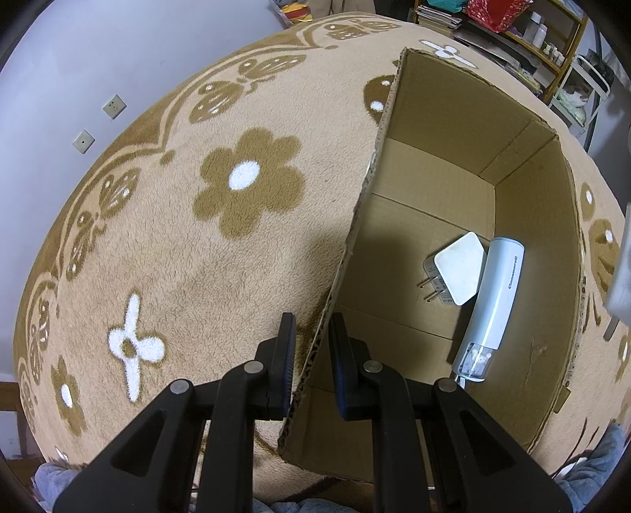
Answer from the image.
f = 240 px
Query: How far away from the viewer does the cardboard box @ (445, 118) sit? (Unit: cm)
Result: 15.4cm
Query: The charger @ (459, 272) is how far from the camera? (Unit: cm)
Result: 16.3cm
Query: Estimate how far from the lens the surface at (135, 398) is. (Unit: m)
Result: 0.172m
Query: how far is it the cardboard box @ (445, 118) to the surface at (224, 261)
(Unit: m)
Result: 0.224m
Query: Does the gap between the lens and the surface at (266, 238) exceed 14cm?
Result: yes
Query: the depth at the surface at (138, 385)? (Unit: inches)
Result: 6.9in
